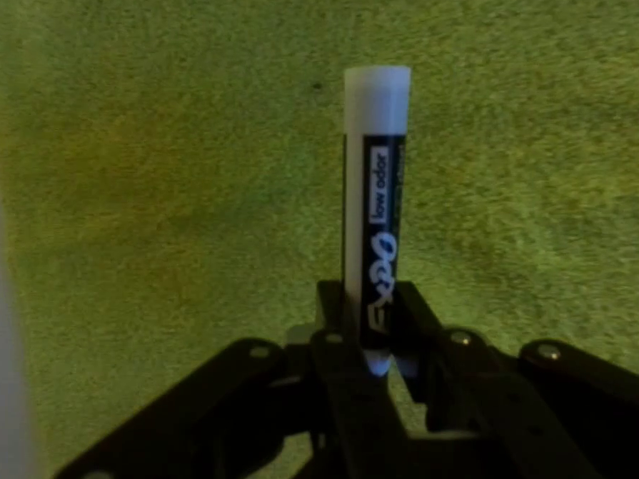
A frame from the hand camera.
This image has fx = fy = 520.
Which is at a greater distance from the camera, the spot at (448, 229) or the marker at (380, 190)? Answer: spot at (448, 229)
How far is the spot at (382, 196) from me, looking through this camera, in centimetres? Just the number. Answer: 14.3
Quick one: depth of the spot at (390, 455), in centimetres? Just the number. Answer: 8.2
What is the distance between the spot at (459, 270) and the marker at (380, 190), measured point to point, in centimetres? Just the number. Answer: 7.3
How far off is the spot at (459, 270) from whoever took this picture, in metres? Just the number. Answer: 0.202
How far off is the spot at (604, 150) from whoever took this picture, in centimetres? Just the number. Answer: 18.3
